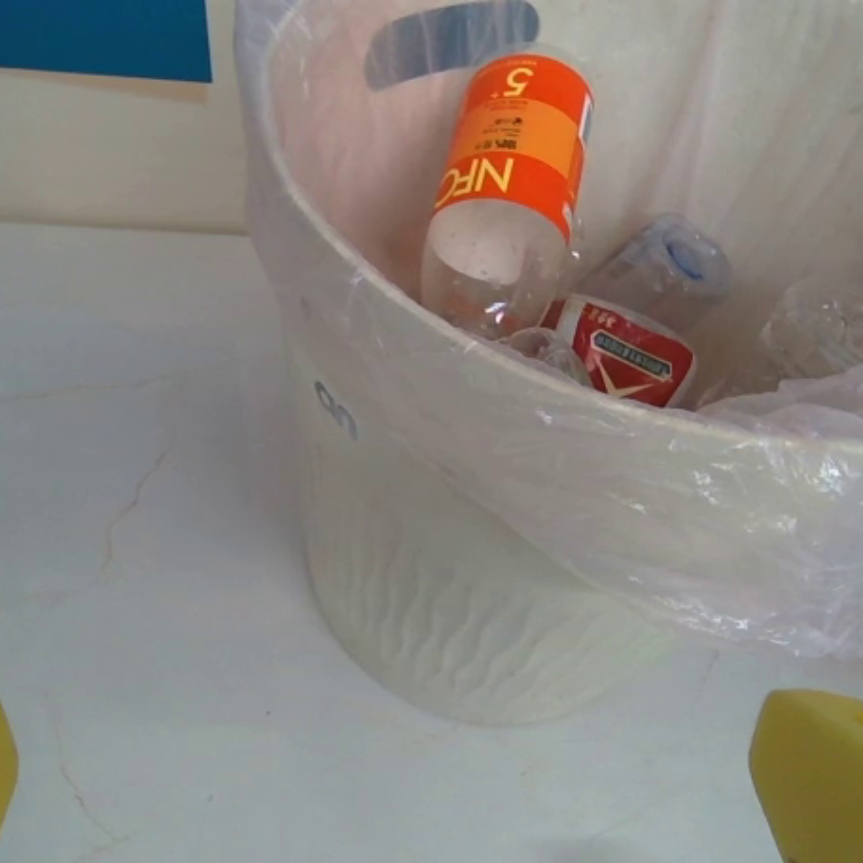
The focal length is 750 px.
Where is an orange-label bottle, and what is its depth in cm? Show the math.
Position in the image: (527, 112)
Edge pixels: (457, 127), (583, 153)
Span in the image = √((583 − 457)² + (153 − 127)²) = 129 px
Actual span ≈ 5.3 cm
Depth = focal length × actual span ÷ span in the image = 750 × 5.3 ÷ 129 = 30.8 cm
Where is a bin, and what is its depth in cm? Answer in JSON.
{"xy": [523, 530], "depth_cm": 18.8}
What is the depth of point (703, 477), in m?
0.157
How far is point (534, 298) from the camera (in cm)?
30.5
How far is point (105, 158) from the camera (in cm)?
57.0
